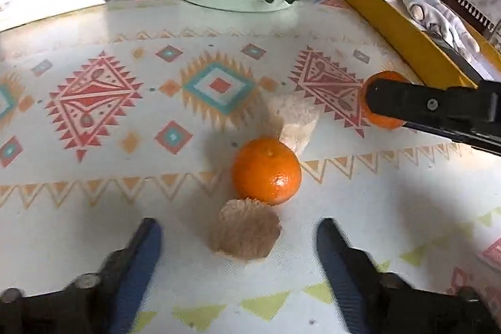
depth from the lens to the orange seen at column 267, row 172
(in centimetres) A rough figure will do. 13
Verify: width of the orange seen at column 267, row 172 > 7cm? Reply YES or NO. NO
